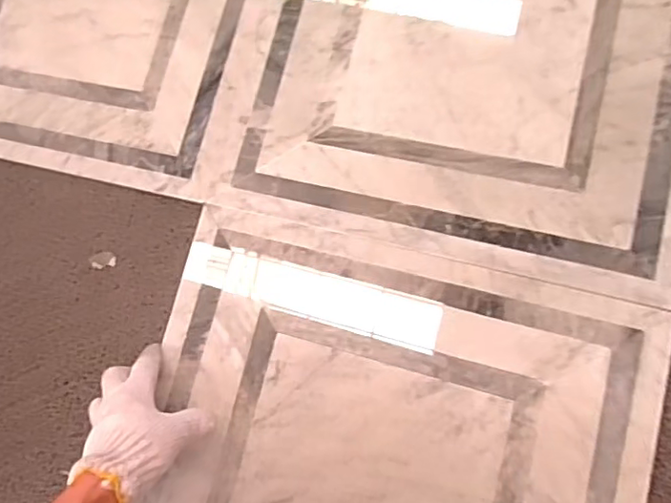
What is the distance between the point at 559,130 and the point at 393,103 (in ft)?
0.47

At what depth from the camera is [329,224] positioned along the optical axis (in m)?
0.55

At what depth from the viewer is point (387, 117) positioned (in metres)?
0.57

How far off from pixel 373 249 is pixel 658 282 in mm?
222

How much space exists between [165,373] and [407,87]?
1.144 ft

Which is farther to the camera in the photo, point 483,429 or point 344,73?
point 344,73

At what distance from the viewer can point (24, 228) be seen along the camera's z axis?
56.9 cm

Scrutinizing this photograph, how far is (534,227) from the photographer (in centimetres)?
54.3

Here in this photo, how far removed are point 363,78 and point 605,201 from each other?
0.23 meters

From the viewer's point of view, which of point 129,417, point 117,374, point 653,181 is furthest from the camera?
point 653,181

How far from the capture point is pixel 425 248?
541 mm

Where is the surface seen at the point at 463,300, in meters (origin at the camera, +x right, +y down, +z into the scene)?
(0.103, 0.041, 0.535)

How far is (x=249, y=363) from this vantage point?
0.53 metres

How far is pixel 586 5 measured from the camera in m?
0.59

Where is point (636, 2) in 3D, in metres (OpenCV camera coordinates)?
(0.258, -0.222, 0.587)

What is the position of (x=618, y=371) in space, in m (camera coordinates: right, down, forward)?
(0.215, 0.094, 0.521)

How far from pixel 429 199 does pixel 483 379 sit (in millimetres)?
159

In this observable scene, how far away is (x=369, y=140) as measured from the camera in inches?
22.30

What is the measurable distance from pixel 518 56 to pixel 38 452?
57.9 centimetres

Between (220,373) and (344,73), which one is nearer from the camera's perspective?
(220,373)

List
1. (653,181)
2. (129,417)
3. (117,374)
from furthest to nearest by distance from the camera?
(653,181) > (117,374) > (129,417)

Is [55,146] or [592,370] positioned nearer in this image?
[592,370]

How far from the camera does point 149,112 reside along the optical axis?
0.58m
